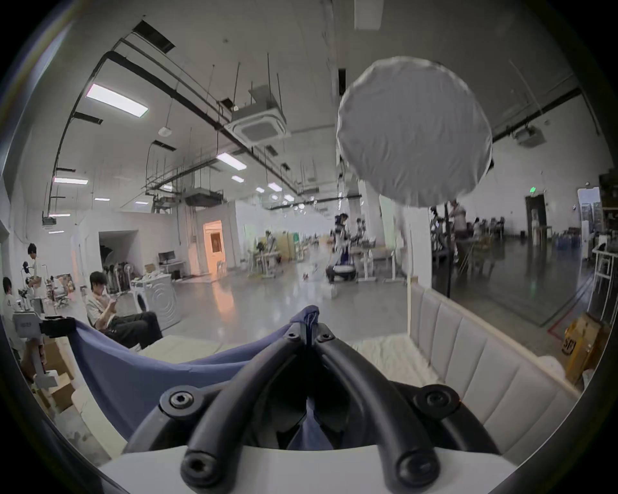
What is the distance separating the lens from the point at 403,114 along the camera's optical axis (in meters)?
0.61

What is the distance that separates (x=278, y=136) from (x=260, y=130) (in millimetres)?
423

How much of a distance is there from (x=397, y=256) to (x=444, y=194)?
301.7cm

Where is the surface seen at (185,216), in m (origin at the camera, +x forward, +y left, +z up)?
(6.834, 5.491, 1.359)

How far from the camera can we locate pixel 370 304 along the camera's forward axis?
2990 millimetres

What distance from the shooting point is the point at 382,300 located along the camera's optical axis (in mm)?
3061

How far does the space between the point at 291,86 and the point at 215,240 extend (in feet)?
21.39

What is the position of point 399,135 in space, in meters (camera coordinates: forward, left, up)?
(0.708, -0.435, 0.538)

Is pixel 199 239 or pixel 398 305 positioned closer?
pixel 398 305

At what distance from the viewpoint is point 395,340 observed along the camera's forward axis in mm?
1024

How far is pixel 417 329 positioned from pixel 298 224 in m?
6.62

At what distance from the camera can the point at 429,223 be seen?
216.4cm

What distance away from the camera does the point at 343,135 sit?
875 millimetres

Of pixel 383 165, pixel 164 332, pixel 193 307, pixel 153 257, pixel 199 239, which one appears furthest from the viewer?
pixel 199 239

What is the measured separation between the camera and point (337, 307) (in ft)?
9.97

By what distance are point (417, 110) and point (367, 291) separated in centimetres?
355.3

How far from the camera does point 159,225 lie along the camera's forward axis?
5936 millimetres

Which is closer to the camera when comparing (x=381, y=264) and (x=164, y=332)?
(x=164, y=332)

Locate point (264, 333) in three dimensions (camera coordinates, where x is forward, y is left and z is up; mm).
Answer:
(2362, 635, -1216)

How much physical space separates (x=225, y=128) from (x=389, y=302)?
4633mm

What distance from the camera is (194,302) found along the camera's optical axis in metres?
3.72

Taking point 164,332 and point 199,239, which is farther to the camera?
point 199,239

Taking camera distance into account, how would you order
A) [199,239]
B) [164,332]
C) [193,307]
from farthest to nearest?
[199,239]
[193,307]
[164,332]
